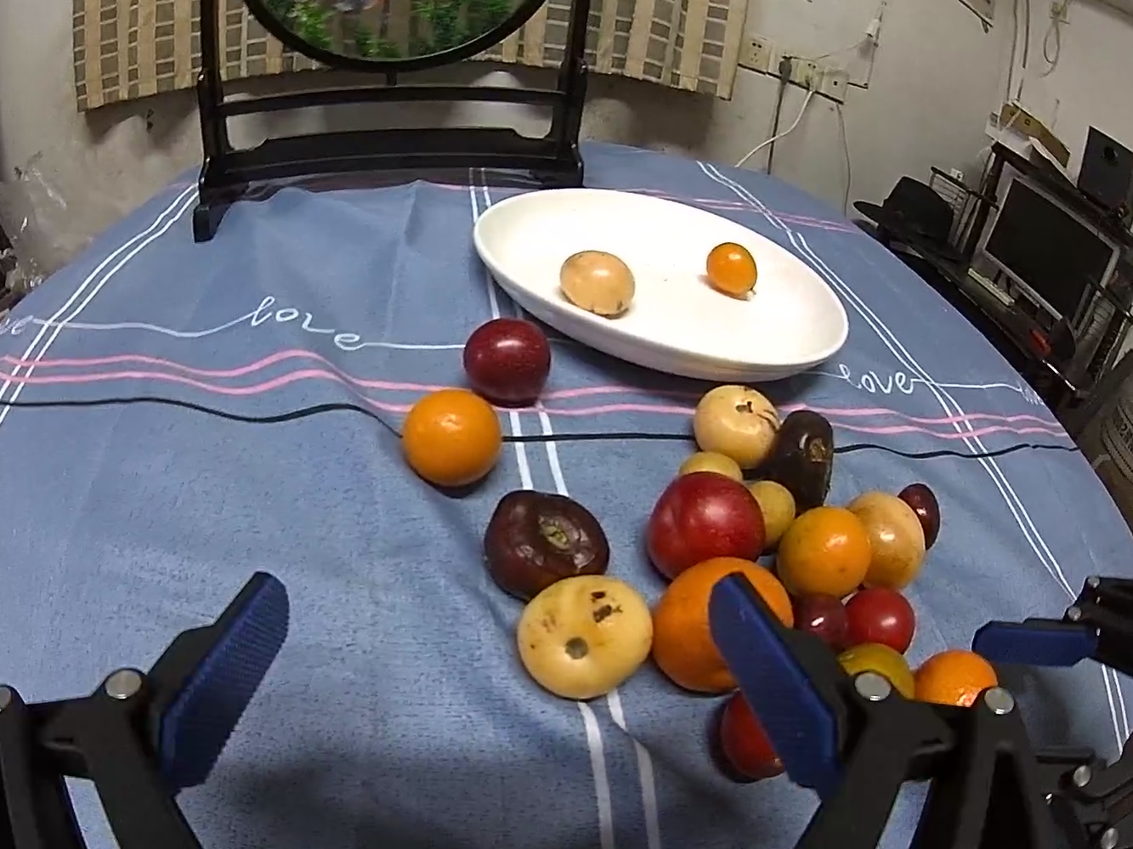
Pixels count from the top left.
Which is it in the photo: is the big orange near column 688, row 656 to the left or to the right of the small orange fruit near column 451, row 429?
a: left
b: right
b
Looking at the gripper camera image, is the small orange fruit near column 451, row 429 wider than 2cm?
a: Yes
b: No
a
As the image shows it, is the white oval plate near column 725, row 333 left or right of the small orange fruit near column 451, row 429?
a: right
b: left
a
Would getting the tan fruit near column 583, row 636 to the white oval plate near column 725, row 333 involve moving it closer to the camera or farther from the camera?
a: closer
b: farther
b
